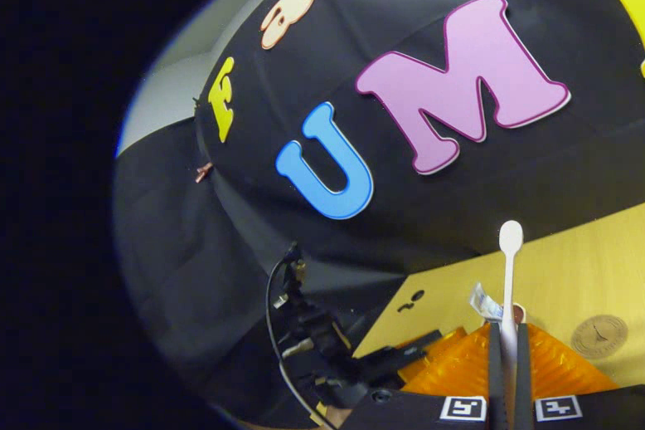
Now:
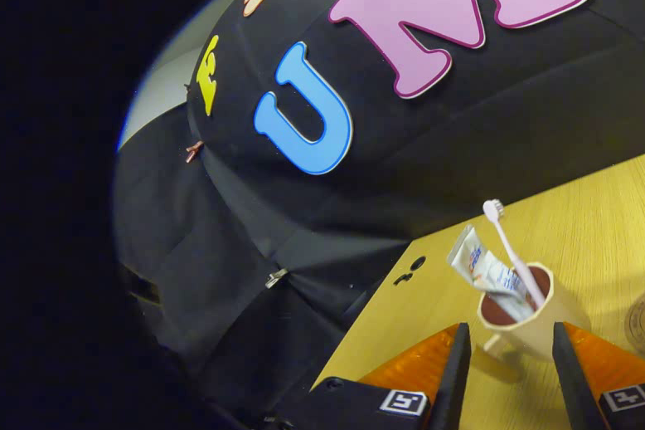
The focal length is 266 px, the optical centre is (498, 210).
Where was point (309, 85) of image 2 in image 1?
[335, 144]
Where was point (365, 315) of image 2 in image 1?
[371, 336]
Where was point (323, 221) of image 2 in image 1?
[333, 254]
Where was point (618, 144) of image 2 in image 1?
[579, 212]
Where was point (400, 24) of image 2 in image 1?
[419, 110]
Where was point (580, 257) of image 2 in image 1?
[544, 297]
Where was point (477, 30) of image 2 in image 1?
[480, 126]
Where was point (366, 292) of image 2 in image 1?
[366, 316]
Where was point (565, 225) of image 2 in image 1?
[536, 273]
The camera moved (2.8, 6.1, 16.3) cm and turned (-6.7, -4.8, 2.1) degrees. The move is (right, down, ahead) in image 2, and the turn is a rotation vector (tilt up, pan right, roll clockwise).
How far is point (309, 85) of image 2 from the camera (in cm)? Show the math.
In image 1: (335, 144)
Lens distortion: too large to triangulate
Depth ≈ 37.1 cm
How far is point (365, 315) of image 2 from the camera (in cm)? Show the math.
In image 1: (371, 336)
Lens distortion: too large to triangulate
Depth ≈ 60.3 cm
